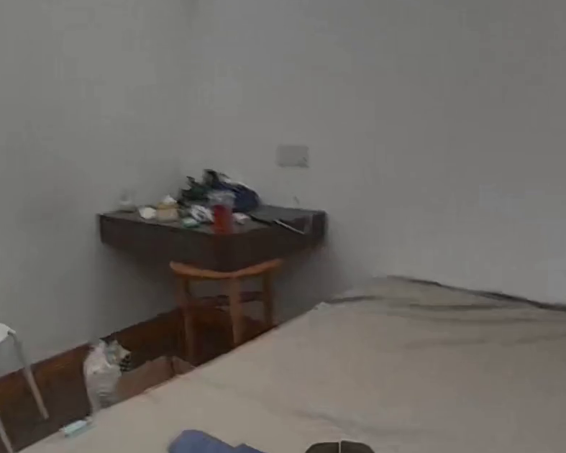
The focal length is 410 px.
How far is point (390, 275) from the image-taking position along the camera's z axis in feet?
5.31

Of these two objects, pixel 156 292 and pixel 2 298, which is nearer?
pixel 2 298

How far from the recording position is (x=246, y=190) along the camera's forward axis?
1935 mm

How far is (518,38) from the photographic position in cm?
117.0

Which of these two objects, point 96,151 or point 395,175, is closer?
point 395,175

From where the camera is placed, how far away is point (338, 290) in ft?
5.88

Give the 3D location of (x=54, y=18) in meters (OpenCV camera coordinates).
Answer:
(-1.083, -0.979, 1.590)

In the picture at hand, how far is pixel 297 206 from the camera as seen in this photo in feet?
6.13

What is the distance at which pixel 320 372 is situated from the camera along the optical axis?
0.90 meters

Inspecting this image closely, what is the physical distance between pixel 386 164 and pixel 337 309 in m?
0.63

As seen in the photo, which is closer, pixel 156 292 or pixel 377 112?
pixel 377 112

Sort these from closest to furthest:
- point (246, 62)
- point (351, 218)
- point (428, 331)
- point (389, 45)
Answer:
1. point (428, 331)
2. point (389, 45)
3. point (351, 218)
4. point (246, 62)

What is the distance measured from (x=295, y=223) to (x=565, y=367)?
42.73 inches

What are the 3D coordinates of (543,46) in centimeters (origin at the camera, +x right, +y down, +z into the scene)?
(85.2, -64.4, 111.9)

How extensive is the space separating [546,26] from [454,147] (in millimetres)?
562

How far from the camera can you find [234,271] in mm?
1378

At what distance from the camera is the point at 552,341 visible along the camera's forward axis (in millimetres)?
953

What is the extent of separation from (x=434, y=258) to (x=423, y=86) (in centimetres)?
66.0

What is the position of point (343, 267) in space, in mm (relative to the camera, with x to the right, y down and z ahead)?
(261, 176, 1756)

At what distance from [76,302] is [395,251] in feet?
4.94

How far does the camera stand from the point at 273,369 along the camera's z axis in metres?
0.92

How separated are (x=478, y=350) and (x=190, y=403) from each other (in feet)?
2.39

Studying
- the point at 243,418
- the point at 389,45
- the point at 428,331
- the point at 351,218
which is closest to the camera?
the point at 243,418
